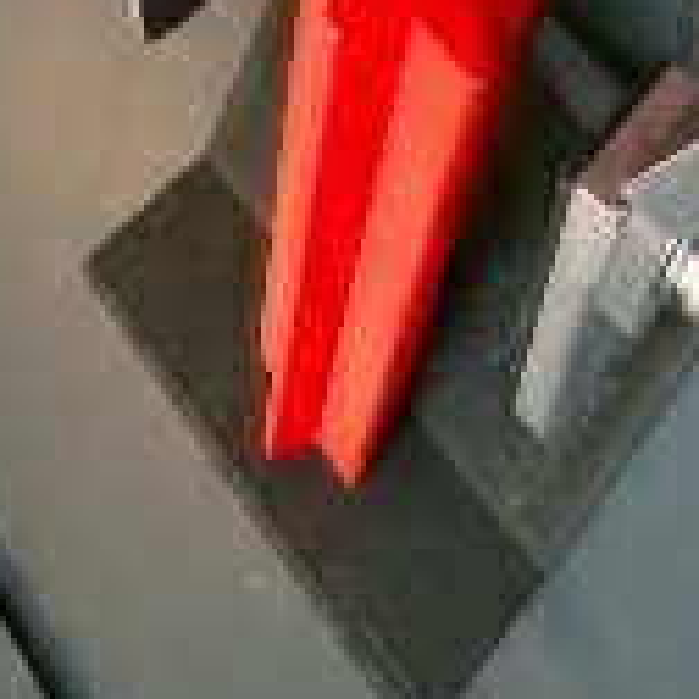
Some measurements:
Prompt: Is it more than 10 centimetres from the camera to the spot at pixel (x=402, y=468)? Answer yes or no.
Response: Yes.

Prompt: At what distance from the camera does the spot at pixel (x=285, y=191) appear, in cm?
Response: Close to 15.8 centimetres.

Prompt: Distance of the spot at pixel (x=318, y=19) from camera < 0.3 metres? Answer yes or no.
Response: Yes.

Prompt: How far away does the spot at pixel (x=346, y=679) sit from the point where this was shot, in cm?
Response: Roughly 23.6 centimetres from the viewpoint.

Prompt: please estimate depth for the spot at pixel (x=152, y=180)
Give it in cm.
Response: I'd estimate 25.1 centimetres.

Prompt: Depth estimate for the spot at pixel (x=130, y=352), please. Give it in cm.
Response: Close to 26.3 centimetres.

